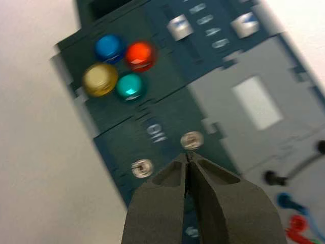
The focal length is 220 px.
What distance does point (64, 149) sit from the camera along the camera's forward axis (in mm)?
220

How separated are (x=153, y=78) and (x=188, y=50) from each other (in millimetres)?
45

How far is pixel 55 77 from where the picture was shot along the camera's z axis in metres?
0.231

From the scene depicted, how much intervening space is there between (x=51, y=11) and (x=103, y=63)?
91 mm

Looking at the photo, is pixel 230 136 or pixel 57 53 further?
pixel 57 53

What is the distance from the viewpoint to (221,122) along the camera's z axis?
20.5 centimetres

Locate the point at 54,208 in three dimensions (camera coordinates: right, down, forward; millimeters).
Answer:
(-105, 84, 214)

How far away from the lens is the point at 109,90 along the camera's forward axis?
219 mm

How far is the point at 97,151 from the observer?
215 mm

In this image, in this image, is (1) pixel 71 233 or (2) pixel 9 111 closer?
(1) pixel 71 233

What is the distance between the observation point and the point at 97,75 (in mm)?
215

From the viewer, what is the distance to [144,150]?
0.686 feet

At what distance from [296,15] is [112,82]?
0.204 m

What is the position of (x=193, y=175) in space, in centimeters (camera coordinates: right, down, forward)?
(1.7, 3.0, 11.8)

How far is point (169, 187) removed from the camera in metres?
0.086

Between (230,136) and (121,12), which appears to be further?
(121,12)

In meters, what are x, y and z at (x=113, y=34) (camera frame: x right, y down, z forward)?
(-0.050, -0.091, 0.227)

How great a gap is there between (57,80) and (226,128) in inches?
7.11

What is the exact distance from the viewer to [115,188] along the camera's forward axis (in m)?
0.209

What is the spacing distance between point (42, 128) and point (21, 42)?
0.101 meters

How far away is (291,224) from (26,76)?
0.990ft
